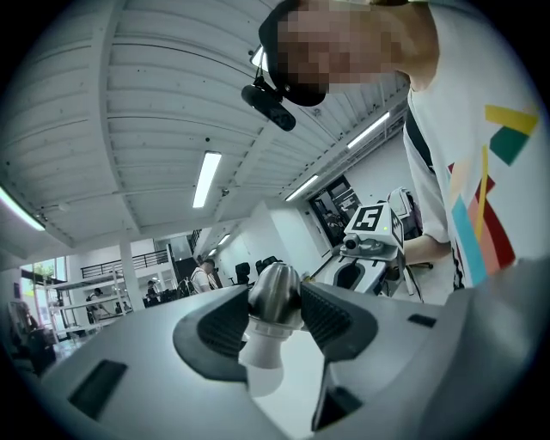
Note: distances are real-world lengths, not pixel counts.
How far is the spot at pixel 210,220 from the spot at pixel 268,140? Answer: 2.73 m
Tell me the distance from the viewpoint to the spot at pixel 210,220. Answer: 3.49 m
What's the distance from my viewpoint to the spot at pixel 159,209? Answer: 2.16 m
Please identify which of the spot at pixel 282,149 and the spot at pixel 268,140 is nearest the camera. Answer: The spot at pixel 268,140
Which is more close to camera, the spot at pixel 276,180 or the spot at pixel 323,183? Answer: The spot at pixel 276,180
